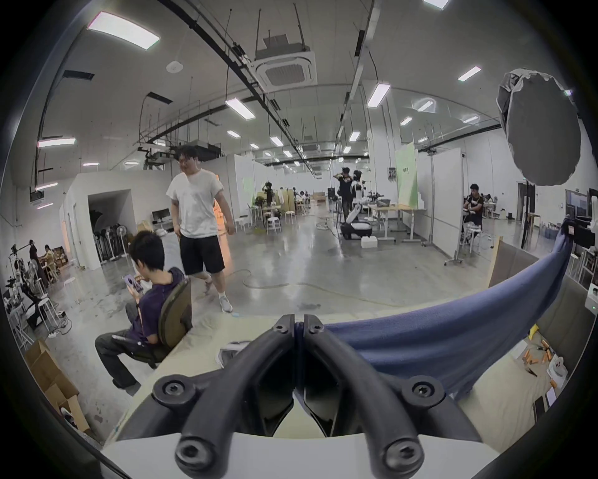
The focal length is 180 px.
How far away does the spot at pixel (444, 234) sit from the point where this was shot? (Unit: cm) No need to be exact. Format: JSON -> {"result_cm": 236}
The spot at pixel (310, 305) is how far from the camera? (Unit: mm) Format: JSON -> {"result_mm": 1773}
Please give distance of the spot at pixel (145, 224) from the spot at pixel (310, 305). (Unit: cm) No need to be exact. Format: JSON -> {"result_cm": 221}
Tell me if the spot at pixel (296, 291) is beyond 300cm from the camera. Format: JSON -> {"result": false}
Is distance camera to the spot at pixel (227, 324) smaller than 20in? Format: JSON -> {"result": false}
